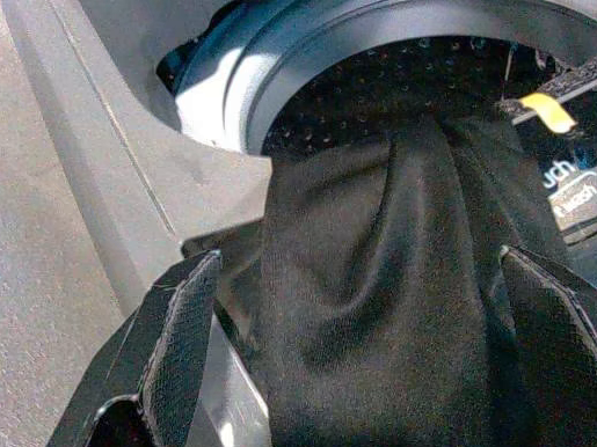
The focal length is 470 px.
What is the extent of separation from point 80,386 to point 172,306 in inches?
0.77

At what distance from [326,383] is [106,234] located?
94mm

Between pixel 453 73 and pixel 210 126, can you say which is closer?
pixel 210 126

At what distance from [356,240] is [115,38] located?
0.182 metres

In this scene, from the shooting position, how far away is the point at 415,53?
1.920ft

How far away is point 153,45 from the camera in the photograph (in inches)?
13.31

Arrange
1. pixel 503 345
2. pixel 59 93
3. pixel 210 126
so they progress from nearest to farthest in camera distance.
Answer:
pixel 503 345
pixel 59 93
pixel 210 126

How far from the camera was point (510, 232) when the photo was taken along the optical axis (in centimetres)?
12.9

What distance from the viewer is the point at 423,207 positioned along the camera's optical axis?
0.133 m

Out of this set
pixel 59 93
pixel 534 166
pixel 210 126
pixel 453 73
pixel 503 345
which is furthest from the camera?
pixel 453 73

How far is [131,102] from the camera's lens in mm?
186

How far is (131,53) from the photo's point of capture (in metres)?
0.247

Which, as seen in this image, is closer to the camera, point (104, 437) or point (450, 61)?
point (104, 437)

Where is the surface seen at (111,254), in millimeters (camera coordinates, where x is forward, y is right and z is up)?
(159, -63, -10)

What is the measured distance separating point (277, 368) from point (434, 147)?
0.082 meters

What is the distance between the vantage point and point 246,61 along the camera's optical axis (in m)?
0.419

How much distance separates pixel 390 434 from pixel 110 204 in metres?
0.113

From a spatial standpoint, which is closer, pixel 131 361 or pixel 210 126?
pixel 131 361

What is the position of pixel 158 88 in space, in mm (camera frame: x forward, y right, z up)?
(258, -79, 76)

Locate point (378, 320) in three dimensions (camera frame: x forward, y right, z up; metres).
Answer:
(0.118, 0.020, -0.024)

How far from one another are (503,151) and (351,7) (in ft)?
1.323

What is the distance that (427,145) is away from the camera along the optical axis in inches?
5.80

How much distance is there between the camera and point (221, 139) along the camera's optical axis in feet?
1.209
